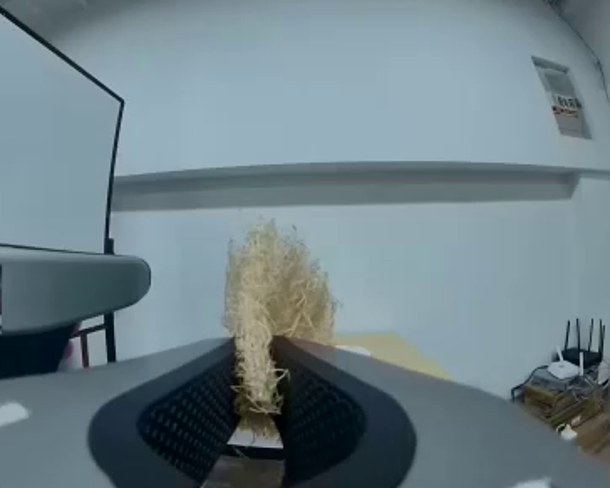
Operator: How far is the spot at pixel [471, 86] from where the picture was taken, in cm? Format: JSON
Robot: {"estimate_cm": 106.2}
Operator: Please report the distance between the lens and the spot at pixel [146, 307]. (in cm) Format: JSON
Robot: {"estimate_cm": 111.4}
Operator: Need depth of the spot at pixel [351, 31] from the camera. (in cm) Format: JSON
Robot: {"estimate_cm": 105.7}
